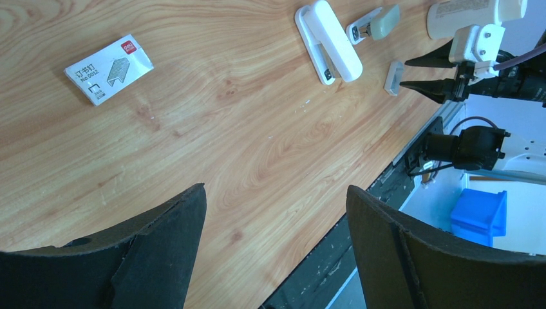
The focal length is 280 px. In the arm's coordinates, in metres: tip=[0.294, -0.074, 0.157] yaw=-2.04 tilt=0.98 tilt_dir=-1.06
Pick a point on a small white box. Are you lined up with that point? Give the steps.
Small white box: pixel (116, 65)
Going straight down, the gripper lands at: (173, 158)
Offset right in the image: about -0.049 m
Offset up in the image: about 0.076 m
Image right, in the arm's axes = (cos(yaw), sin(yaw)) = (cos(-2.04), sin(-2.04)) = (-0.452, -0.892)
Image up, in the arm's axes = (-sin(yaw), cos(yaw)) = (0.892, -0.452)
Move = offset right * image right + offset up * image up = -0.049 * (-0.452, -0.892) + 0.076 * (0.892, -0.452) = (0.090, 0.009) m
Target = tip + move = (0.294, -0.074) + (0.090, 0.009) = (0.384, -0.065) m
Distance to move = sqrt(0.090^2 + 0.009^2) = 0.090 m
Lined up (within 0.02 m)? 0.090 >= 0.02, so no
